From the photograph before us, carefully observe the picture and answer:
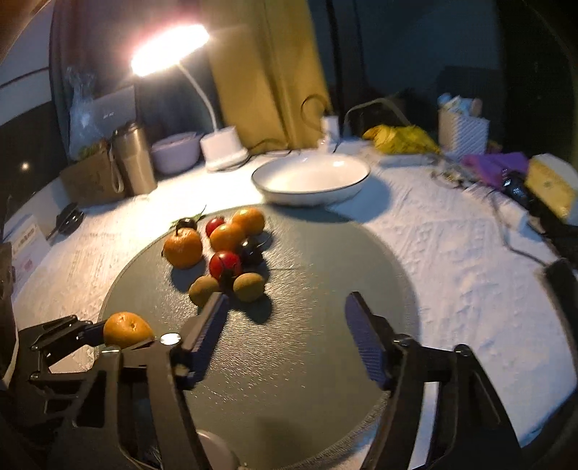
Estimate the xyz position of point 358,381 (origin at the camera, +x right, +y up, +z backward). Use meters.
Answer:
(0.045, -0.091, -0.113)

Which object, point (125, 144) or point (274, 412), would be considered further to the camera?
point (125, 144)

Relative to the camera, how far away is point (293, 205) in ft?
0.90

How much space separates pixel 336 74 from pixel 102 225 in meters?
0.63

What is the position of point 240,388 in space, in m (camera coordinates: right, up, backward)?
(-0.030, -0.099, -0.118)

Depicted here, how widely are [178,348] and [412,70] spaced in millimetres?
709

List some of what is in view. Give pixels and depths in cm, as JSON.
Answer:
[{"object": "white bowl", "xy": [311, 179], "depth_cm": 34.8}, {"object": "round grey mat", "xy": [325, 325], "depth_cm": 15.0}]

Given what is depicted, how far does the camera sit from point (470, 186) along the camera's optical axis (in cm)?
27.0

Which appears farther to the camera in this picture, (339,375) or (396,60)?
(396,60)

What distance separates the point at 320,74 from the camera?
14.69 inches

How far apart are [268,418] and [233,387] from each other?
0.03 meters

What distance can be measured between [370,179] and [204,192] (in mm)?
288

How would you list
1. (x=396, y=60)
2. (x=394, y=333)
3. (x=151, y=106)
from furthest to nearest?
(x=151, y=106), (x=396, y=60), (x=394, y=333)

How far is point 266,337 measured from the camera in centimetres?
14.8

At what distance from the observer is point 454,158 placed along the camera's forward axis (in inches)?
13.11

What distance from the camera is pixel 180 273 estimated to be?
0.21 metres

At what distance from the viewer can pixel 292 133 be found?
49.5 cm

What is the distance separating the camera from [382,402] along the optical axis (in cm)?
9.8
